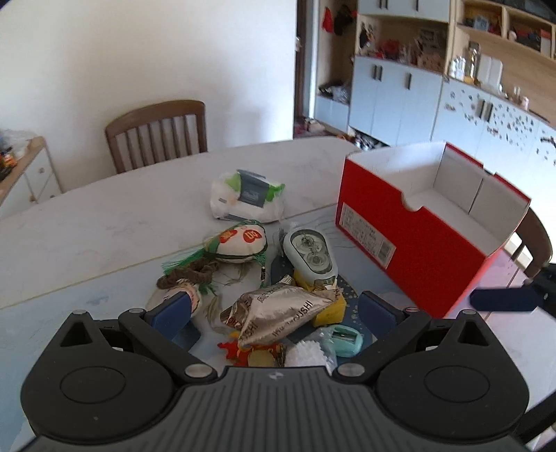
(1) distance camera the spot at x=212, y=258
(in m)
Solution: approximately 0.303m
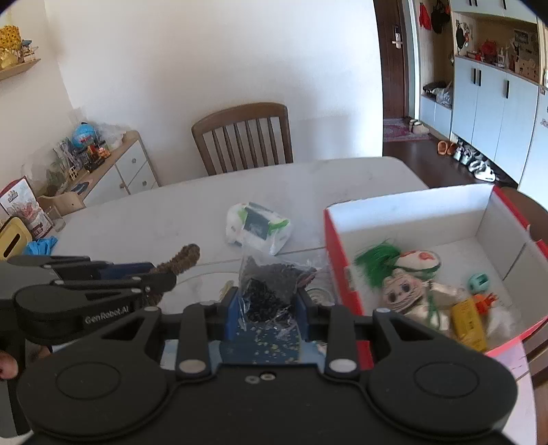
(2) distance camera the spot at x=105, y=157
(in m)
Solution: approximately 0.969m
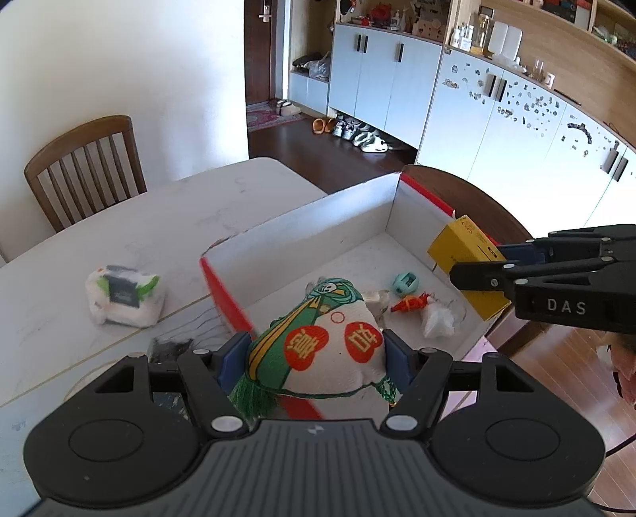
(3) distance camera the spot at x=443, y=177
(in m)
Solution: approximately 0.557m
